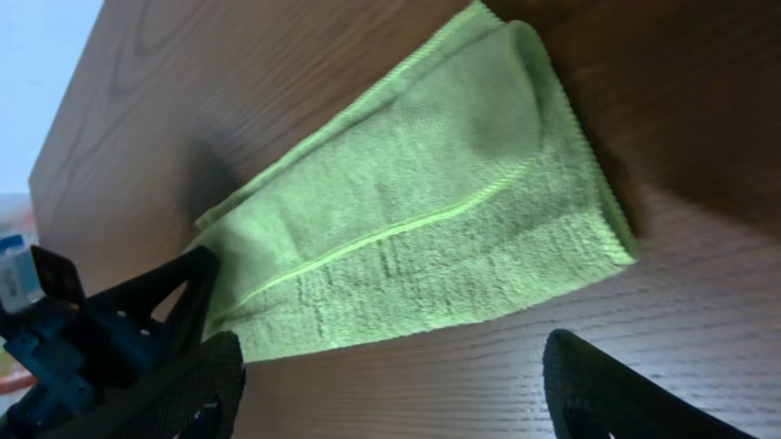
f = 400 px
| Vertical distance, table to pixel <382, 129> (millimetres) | 16 |
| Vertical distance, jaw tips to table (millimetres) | 97 |
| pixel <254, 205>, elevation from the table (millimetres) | 21 |
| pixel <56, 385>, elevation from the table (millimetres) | 124 |
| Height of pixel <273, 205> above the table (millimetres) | 21 |
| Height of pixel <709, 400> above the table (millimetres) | 0 |
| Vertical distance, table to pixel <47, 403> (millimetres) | 127 |
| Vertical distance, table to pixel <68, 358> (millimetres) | 117 |
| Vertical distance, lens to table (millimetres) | 167 |
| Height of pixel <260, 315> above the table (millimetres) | 17 |
